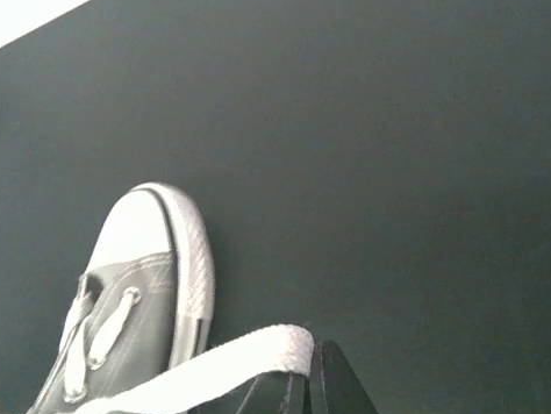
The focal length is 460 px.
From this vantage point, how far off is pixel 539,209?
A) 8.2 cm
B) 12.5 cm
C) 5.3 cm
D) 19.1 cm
D) 19.1 cm
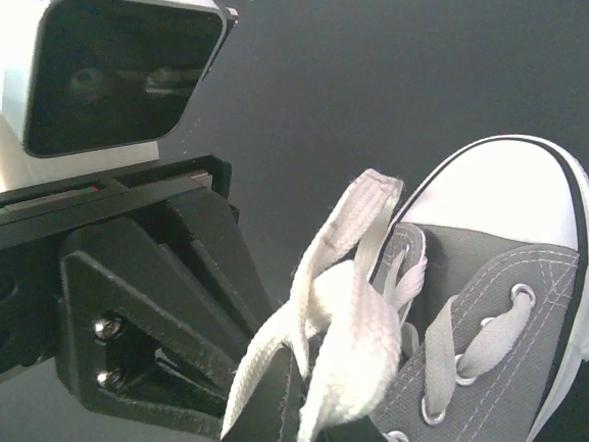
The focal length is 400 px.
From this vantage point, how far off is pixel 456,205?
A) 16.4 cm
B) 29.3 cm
A) 16.4 cm
